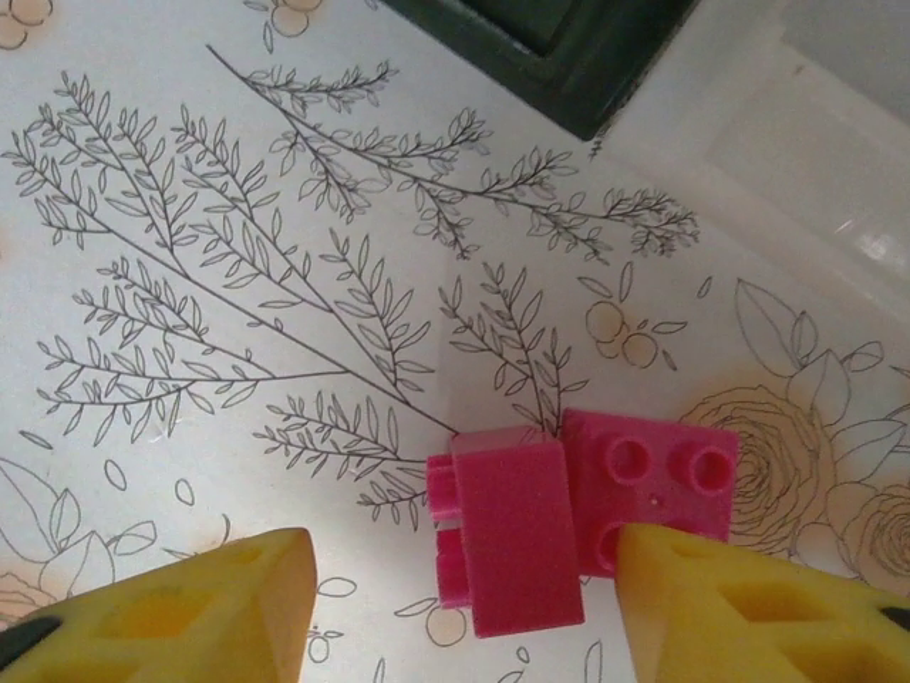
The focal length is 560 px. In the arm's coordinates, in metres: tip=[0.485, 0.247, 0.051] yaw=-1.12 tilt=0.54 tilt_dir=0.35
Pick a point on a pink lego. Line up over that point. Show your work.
Pink lego: pixel (506, 562)
Spot straight below the gripper: (466, 552)
Gap right in the picture ≈ 0.007 m
Gap up in the picture ≈ -0.002 m
Picture right, in the arm's axes = (cos(yaw), sin(yaw)) = (cos(-1.12), sin(-1.12)) = (0.436, -0.900)
Picture up, in the arm's axes = (-sin(yaw), cos(yaw)) = (0.900, 0.436)
Move = gap right × picture right + gap up × picture up = 0.007 × (0.436, -0.900) + (-0.002) × (0.900, 0.436) = (0.001, -0.007) m
Goal = tip + move = (0.485, 0.247) + (0.001, -0.007) = (0.486, 0.240) m
Distance to move = √(0.001² + (-0.007)²) = 0.007 m
Lined up before moving (within 0.02 m)? 0.007 < 0.02, so yes
